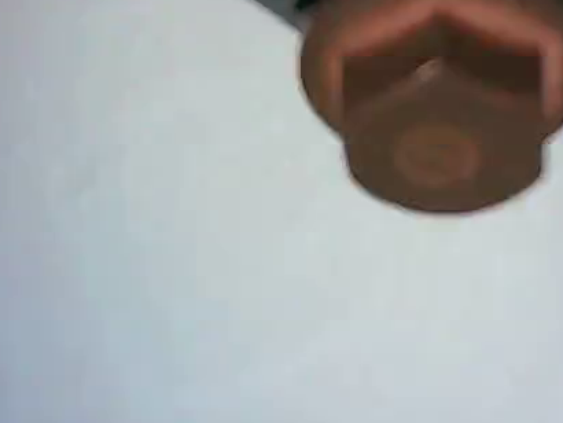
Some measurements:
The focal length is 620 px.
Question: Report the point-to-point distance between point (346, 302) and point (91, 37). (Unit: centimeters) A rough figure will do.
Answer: Around 15 centimeters

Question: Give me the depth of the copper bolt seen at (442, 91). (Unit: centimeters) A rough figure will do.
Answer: Around 6 centimeters

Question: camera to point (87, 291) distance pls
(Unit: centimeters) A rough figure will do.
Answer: Around 26 centimeters

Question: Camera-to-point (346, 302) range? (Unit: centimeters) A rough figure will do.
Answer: Around 25 centimeters

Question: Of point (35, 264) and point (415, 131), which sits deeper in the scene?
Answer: Point (35, 264)

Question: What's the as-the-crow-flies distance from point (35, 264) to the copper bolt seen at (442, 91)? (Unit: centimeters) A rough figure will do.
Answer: Around 23 centimeters

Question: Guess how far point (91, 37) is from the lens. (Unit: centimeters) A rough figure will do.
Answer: Around 25 centimeters

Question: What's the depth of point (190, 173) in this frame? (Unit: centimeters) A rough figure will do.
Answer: Around 25 centimeters

